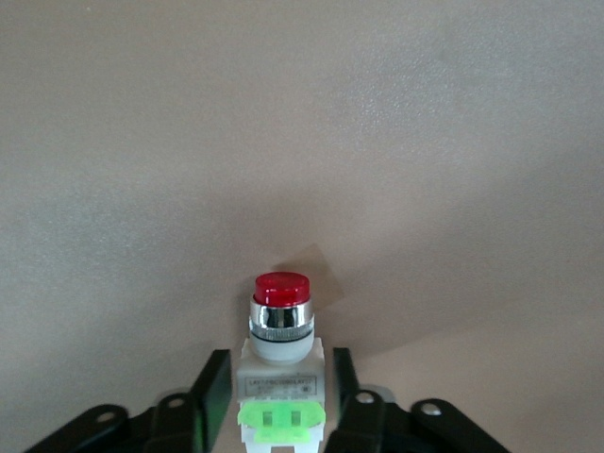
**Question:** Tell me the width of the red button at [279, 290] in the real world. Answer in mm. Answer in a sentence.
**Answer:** Side to side, the width of the red button at [279, 290] is about 22 mm.

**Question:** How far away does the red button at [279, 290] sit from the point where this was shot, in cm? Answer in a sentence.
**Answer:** The camera sees the red button at [279, 290] at a depth of 14.7 cm.

